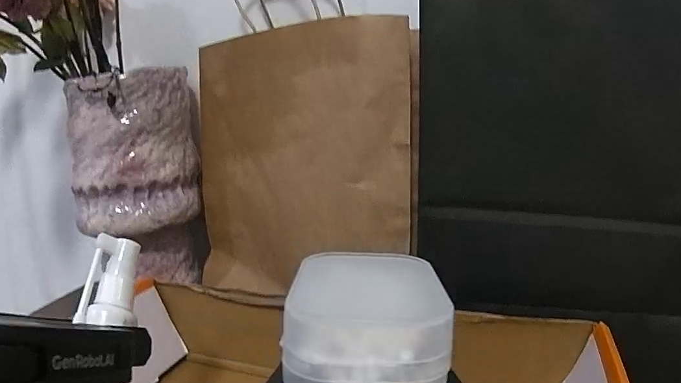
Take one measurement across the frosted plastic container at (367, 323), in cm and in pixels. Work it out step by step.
Actual size ~ 3.6 cm
Edges: (283, 375), (445, 382)
Size in the image = sqrt((445 - 283)**2 + (382 - 375)**2) = 162 px
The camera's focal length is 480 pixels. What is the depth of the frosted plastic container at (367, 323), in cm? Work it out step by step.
Distance from the camera = focal length * actual size / size in the image = 480 * 3.6 / 162 = 10.7 cm
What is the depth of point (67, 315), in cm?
45.8
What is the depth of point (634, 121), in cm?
25.9
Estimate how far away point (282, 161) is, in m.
0.387
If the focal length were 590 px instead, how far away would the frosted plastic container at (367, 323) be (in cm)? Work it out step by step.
Distance from the camera = focal length * actual size / size in the image = 590 * 3.6 / 162 = 13.1 cm
